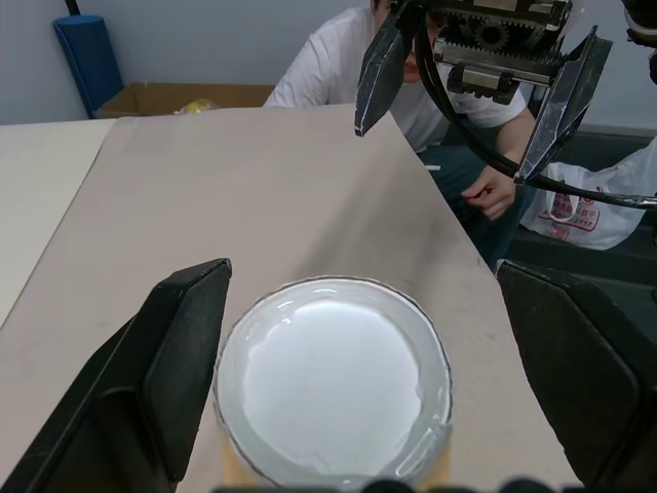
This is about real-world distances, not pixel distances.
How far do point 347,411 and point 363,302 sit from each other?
0.081 feet

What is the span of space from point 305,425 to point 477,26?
7.37 inches

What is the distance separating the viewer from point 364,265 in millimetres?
346

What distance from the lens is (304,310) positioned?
90 millimetres

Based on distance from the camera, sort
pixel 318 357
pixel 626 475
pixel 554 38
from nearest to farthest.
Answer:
pixel 626 475, pixel 318 357, pixel 554 38

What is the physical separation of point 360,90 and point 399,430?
13.4 centimetres

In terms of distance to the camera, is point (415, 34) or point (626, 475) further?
point (415, 34)

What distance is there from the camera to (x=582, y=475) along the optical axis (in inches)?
2.71

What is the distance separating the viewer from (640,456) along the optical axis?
0.059 meters

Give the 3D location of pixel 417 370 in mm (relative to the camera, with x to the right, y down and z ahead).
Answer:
(18, 25, 81)

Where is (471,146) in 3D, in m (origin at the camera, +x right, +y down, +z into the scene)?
(0.081, -0.058, 0.229)

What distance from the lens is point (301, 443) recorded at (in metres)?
0.071

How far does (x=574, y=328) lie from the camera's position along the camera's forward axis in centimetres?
7.1

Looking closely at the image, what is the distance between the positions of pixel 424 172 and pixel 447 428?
16.74 inches

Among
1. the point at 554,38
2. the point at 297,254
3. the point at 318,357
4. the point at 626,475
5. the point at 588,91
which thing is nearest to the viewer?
the point at 626,475

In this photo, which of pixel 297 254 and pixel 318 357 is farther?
pixel 297 254

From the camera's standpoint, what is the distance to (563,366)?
0.245ft

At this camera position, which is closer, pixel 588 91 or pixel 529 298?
pixel 529 298

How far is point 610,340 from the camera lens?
2.52 inches

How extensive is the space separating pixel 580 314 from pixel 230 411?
0.064 m

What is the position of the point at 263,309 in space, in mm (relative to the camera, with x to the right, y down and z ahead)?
(-14, 14, 88)

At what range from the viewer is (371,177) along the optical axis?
0.456m

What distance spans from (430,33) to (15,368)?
33.3 centimetres
